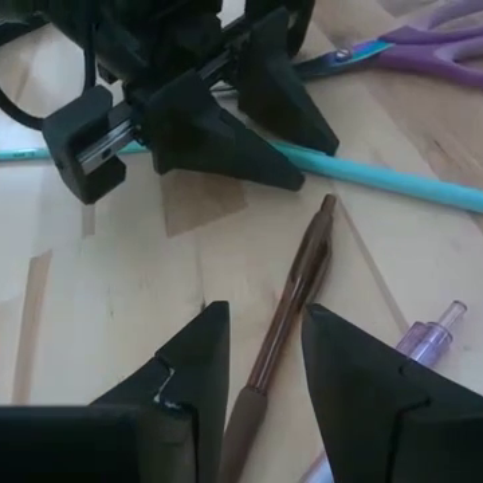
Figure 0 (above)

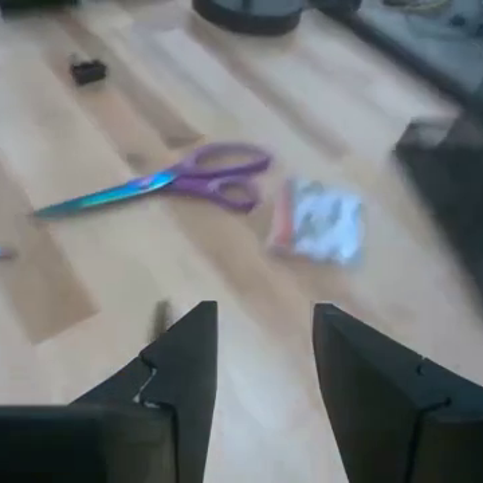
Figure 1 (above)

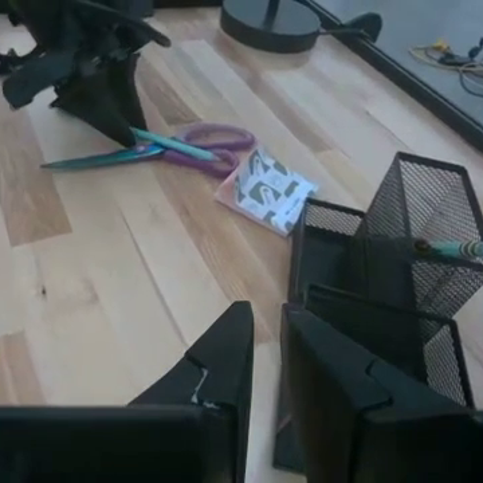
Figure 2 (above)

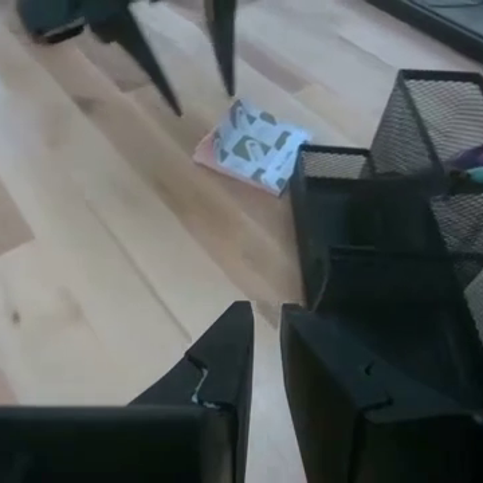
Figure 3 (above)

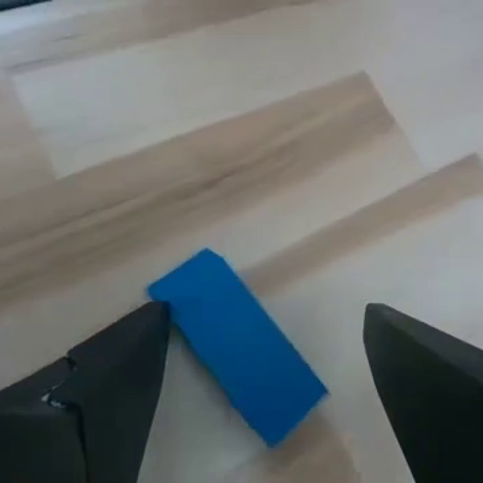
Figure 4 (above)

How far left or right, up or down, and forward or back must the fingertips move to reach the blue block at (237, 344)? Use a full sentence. From the current fingertip position, the blue block at (237, 344) is reached by moving 0.7 cm to the left, 0.8 cm down and 0.1 cm forward.
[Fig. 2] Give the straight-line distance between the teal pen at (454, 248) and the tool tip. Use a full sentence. The gap between the jaw tips and the teal pen at (454, 248) is about 17.0 cm.
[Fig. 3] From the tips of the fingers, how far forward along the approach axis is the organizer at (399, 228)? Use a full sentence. The forward offset of the organizer at (399, 228) from the gripper's fingertips along the gripper's pointing direction is 15.4 cm.
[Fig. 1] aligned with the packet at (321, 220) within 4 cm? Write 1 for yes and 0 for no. 0
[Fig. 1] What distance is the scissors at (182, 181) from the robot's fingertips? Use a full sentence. From the fingertips, the distance to the scissors at (182, 181) comes to 27.5 cm.
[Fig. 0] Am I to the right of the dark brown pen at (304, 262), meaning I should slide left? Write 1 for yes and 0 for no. 0
